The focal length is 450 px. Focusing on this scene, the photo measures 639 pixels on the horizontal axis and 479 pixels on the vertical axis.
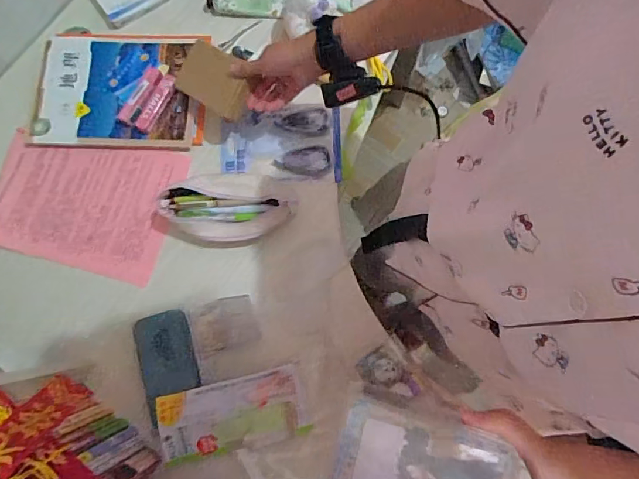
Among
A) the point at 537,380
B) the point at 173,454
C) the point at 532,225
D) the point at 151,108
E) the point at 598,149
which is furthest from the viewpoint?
the point at 151,108

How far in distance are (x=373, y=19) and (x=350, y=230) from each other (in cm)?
95.4

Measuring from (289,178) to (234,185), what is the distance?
88 mm

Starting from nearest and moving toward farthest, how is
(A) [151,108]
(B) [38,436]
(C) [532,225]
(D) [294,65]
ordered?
(C) [532,225], (B) [38,436], (D) [294,65], (A) [151,108]

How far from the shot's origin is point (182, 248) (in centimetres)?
68.7

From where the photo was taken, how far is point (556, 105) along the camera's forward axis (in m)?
0.222

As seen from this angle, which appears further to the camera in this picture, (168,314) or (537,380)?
(168,314)

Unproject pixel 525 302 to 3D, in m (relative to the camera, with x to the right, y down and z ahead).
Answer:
(0.132, 0.040, 0.287)

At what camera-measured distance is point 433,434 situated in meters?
0.280

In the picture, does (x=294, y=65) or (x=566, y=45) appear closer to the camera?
(x=566, y=45)

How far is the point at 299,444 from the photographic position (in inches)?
24.77

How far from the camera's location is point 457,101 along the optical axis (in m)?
1.461

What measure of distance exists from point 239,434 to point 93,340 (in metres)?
0.249

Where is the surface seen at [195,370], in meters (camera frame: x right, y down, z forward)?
(-0.167, 0.175, 0.622)

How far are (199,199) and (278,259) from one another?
5.63 inches

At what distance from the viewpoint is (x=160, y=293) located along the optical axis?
67.5 cm

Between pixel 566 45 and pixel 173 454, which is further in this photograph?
pixel 173 454

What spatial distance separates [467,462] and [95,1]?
840 mm

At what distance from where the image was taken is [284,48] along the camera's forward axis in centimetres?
55.1

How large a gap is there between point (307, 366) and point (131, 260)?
1.009 ft

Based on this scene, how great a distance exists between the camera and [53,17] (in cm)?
71.1

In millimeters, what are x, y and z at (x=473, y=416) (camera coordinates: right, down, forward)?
(100, 114, 296)

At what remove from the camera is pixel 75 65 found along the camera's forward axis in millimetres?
710
